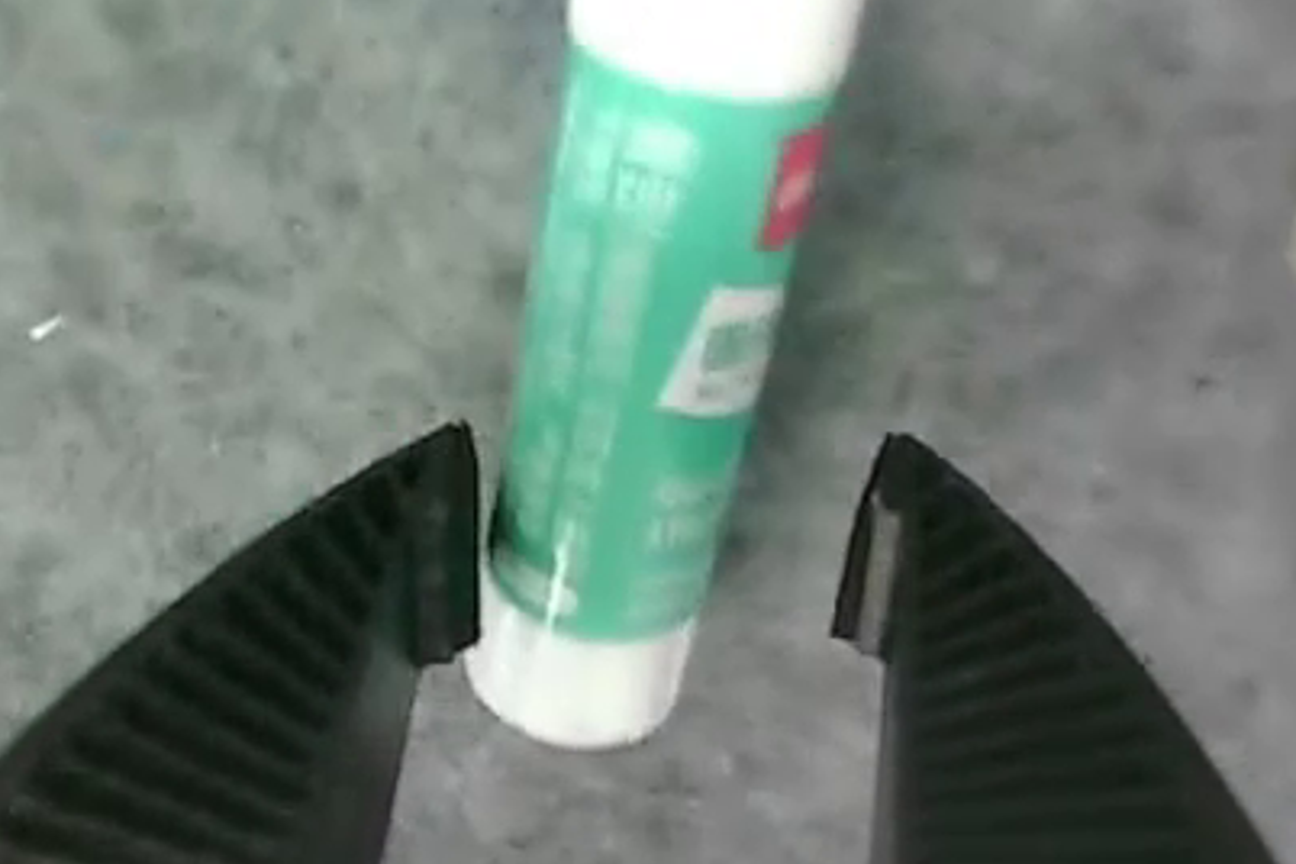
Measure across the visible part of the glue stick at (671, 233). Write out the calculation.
True span ≈ 2.0 cm
Endpoints: (542, 205), (791, 260)
Span in the image = √((791 − 542)² + (260 − 205)²) = 255 px
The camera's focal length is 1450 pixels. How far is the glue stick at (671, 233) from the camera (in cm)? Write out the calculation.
Distance = focal length × true span ÷ span in the image = 1450 × 2.0 ÷ 255 = 11.4 cm
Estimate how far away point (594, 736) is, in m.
0.130
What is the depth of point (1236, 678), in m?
0.143
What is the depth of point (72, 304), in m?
0.130
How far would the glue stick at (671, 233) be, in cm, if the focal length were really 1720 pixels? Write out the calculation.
Distance = focal length × true span ÷ span in the image = 1720 × 2.0 ÷ 255 = 13.5 cm
